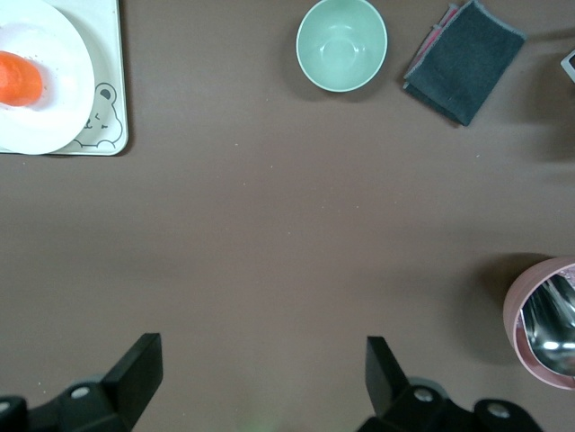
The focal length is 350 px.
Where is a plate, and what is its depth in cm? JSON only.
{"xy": [37, 31], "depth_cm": 53.3}
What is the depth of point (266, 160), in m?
0.551
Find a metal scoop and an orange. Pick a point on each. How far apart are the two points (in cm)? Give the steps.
Metal scoop: pixel (548, 312), depth ≈ 50.6 cm
Orange: pixel (21, 80), depth ≈ 49.8 cm
Offset in the image plane ≈ 83.9 cm
Depth offset = 50.6 − 49.8 = 0.8 cm
Total distance = √(offset in the image plane² + depth offset²) = √(83.9² + 0.8²) = 83.9 cm
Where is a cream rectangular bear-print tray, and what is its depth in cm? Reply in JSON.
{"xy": [102, 137], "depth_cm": 55.6}
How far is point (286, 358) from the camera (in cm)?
62.2
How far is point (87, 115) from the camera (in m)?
0.550
